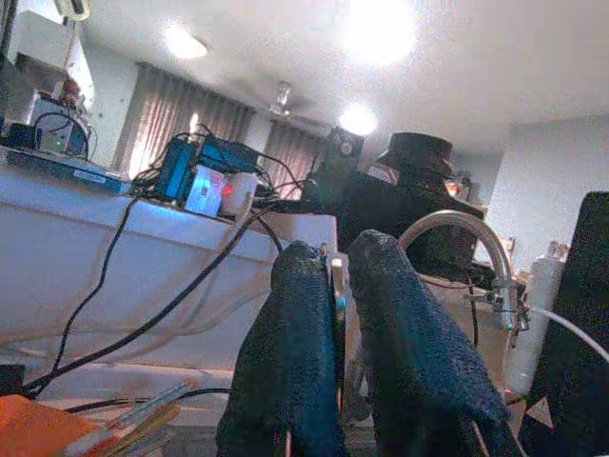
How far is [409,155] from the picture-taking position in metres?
0.70

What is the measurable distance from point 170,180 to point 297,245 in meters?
0.44

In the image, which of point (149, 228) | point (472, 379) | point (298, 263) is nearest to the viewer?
point (472, 379)

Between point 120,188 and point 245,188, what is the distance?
0.512 ft

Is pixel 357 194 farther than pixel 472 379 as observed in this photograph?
Yes

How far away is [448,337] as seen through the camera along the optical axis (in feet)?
0.21

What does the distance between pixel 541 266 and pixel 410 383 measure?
0.63 meters

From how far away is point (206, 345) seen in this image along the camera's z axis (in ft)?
1.64

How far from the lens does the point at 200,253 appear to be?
1.511ft

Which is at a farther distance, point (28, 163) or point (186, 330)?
point (186, 330)

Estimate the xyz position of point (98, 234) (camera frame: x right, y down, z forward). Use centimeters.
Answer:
(-22.3, 0.2, 41.1)

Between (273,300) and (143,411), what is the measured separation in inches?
12.66

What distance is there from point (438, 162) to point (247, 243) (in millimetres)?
417

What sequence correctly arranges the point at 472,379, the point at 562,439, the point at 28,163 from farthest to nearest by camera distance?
the point at 562,439, the point at 28,163, the point at 472,379

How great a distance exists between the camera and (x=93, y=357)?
0.38m

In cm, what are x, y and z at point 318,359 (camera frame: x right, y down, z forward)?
(0.2, 2.0, 6.1)

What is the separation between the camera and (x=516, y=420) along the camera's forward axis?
620 mm

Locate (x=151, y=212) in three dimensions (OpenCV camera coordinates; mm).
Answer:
(-173, -22, 431)

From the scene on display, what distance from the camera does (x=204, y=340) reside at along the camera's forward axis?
1.632 feet

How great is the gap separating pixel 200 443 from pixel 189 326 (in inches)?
5.10

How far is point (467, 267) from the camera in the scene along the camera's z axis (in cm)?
68.4

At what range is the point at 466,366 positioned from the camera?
6.1cm

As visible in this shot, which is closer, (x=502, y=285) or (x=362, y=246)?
(x=362, y=246)
